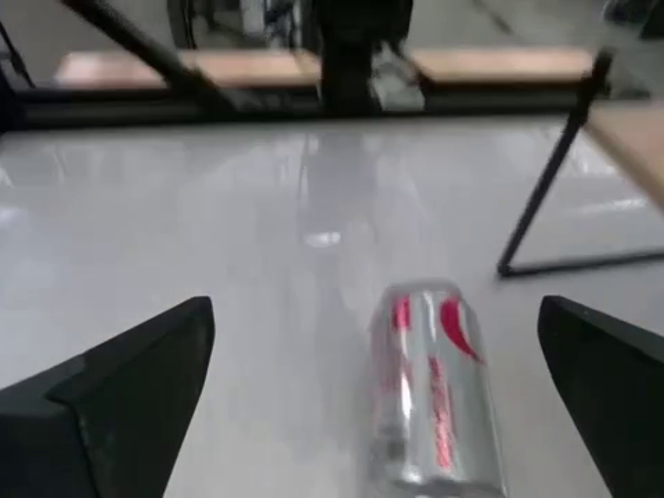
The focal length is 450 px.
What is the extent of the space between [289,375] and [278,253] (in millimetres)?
110

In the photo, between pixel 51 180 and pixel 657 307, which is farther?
pixel 51 180

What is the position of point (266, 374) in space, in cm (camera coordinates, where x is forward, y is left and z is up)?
(29.3, 4.3, -8.2)

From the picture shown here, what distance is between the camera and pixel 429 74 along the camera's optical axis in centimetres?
59.7

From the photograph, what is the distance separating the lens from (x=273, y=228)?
0.390 m

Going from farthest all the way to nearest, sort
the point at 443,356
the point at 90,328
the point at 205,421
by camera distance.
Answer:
the point at 90,328, the point at 205,421, the point at 443,356

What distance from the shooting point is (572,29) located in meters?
2.908

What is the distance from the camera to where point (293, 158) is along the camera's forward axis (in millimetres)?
465

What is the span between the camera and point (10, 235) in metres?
0.372

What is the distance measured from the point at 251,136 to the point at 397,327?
1.034 ft

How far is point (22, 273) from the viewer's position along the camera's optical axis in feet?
1.133

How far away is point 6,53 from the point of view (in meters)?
0.425

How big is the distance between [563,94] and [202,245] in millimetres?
474

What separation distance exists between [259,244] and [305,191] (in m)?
0.080

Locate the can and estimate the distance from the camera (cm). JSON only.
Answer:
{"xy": [433, 388], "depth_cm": 22.1}

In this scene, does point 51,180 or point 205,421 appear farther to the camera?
point 51,180

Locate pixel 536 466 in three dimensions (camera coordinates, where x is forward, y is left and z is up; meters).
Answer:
(0.257, -0.119, -0.127)

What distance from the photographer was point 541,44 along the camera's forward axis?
2.700 meters
